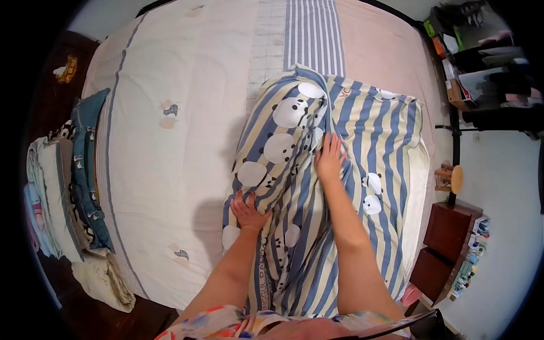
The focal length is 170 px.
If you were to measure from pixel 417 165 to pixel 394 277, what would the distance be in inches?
23.04

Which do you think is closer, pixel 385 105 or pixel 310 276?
pixel 385 105

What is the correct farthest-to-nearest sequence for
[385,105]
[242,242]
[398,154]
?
[398,154]
[385,105]
[242,242]

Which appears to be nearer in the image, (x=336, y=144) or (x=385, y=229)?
(x=336, y=144)

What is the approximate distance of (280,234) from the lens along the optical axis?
59.0 centimetres

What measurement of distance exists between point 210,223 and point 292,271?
0.365 metres

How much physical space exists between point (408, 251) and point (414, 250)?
0.038m

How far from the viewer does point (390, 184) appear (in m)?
0.619

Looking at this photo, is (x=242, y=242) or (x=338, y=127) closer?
(x=242, y=242)

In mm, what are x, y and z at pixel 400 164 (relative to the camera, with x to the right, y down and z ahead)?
(475, -47, 623)

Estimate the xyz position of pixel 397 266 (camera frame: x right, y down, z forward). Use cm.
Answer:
(55.6, 45.8, 66.4)

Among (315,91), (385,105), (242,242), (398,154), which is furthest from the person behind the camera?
(398,154)

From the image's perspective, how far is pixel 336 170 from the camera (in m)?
0.528

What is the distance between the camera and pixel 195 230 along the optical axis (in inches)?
23.59

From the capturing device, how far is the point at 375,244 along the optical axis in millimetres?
646

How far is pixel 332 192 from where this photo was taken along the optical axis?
1.597 feet

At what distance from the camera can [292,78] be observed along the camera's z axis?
1.457 ft

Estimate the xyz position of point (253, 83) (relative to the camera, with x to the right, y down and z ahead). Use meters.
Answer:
(-0.122, -0.330, 0.551)

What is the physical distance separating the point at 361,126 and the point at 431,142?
18.55 inches

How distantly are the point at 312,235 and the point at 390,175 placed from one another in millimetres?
388

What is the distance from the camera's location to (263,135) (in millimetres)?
450

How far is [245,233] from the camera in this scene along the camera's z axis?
53.3 centimetres

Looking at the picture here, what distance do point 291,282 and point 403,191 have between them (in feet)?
1.974
